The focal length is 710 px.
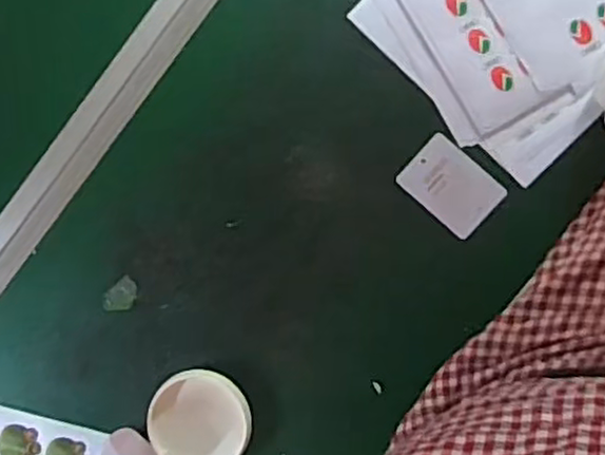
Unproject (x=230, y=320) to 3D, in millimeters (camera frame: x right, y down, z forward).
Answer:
(-58, 73, 558)

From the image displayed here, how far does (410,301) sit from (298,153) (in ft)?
0.468

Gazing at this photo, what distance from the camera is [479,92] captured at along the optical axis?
538 mm

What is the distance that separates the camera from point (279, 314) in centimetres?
55.7

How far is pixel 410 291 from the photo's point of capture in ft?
1.797

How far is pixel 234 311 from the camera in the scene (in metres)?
0.559

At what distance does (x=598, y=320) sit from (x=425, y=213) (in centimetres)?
14.1

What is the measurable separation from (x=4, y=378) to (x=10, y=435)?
4.8cm

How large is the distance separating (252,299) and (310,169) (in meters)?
0.112

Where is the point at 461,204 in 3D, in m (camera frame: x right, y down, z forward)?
(0.119, -0.018, 0.543)

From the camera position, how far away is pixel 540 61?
0.533 metres

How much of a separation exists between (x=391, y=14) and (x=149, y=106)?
0.202 metres

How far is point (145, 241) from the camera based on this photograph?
1.852 feet

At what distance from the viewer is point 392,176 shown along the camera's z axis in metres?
0.547

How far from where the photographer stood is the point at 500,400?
0.395 meters

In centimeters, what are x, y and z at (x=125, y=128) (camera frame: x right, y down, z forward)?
(-14.3, -8.0, 56.6)

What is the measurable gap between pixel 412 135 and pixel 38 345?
1.117 ft

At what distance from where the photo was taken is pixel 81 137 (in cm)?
56.6
